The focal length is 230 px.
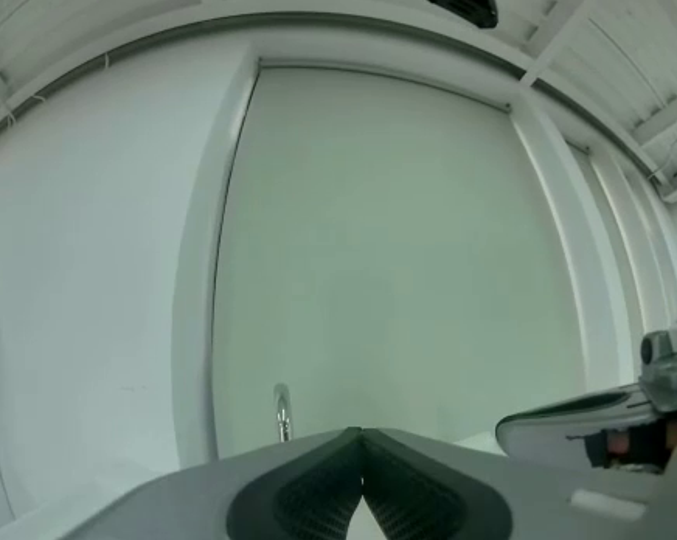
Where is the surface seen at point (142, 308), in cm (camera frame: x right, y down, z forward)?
(-45.6, 6.8, 46.1)

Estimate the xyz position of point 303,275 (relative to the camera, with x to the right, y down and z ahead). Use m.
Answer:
(-0.103, 0.015, 0.693)

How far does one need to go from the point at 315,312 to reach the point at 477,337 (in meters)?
0.534

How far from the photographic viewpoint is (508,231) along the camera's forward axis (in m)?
0.863

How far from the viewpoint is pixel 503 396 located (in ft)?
1.983

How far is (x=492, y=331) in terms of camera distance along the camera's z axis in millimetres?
689

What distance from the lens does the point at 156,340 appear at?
0.438 meters

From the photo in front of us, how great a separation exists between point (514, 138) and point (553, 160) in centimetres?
28.5

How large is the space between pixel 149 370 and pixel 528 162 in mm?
1865

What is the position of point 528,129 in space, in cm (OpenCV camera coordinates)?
(113.4, -94.0, 113.3)

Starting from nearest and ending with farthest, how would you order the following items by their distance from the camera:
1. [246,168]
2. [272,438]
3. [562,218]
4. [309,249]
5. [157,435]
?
[157,435] < [272,438] < [309,249] < [246,168] < [562,218]

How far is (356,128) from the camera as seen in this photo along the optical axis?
0.963m

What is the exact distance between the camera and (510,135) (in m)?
1.168

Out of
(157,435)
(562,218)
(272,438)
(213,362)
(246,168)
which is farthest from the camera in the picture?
(562,218)

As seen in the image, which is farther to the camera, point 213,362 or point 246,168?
point 246,168

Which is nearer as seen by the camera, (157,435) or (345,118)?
(157,435)

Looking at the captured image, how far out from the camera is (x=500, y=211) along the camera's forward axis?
89.8 centimetres

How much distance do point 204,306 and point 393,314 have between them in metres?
0.545

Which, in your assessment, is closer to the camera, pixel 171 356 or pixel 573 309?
pixel 171 356

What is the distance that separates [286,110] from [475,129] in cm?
96.8

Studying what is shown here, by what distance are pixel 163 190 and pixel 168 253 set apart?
0.206 meters

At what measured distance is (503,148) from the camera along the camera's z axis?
1095 mm

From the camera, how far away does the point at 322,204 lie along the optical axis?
0.794 meters
